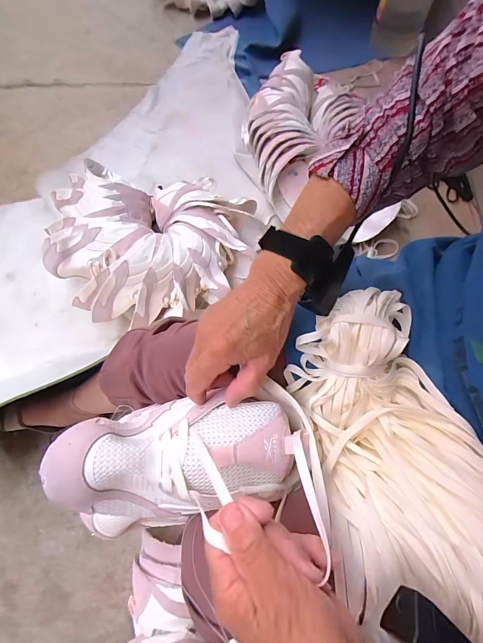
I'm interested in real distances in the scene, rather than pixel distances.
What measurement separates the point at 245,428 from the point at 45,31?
1694mm

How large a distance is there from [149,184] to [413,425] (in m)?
0.875

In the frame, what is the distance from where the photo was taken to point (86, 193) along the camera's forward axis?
0.703 metres

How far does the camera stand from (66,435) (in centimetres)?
26.5

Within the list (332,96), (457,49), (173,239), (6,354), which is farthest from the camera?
(332,96)

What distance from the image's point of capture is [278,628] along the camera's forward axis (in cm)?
15.8

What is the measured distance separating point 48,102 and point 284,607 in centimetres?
143.5

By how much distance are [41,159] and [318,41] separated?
104.7 cm

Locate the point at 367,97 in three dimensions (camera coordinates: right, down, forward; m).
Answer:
(0.418, -0.743, 1.057)

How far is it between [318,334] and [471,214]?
2.263 ft

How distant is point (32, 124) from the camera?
3.410 ft

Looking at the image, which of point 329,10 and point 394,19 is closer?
point 394,19

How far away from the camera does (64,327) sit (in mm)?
757

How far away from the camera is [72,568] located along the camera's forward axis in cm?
59.1

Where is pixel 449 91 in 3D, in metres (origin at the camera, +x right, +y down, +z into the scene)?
(0.150, -0.166, 0.231)

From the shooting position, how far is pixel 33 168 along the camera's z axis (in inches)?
38.24

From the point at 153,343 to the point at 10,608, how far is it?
61.7 cm

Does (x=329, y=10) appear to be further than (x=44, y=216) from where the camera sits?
Yes

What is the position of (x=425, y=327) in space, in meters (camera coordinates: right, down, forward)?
(0.186, 0.006, 0.323)

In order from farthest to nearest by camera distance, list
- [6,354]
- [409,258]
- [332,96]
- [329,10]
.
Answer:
[329,10] > [332,96] > [6,354] > [409,258]

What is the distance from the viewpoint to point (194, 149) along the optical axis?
3.186 ft

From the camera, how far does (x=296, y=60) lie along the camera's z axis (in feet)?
2.821

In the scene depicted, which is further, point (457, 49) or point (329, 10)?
point (329, 10)
